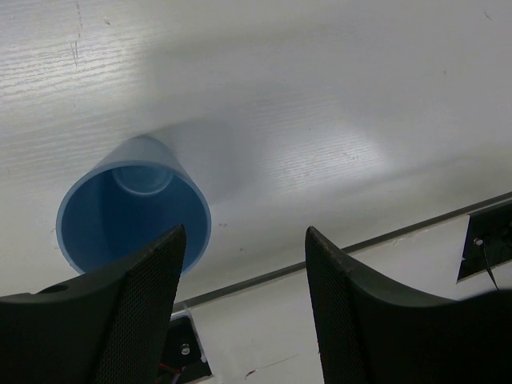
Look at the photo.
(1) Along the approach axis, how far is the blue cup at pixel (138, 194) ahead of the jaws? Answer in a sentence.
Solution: Moving straight along its axis, the tool tip reaches the level of the blue cup at pixel (138, 194) after 111 millimetres.
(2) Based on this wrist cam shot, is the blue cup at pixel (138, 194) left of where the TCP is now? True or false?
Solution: true
